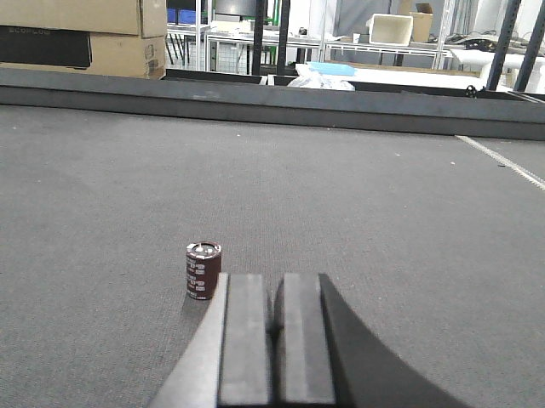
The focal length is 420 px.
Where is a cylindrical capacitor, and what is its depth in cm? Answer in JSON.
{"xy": [203, 270], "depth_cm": 36.5}
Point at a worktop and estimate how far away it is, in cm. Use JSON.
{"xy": [383, 212], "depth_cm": 56.6}
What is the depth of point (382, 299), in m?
0.390
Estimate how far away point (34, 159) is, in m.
0.664
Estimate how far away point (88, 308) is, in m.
0.355
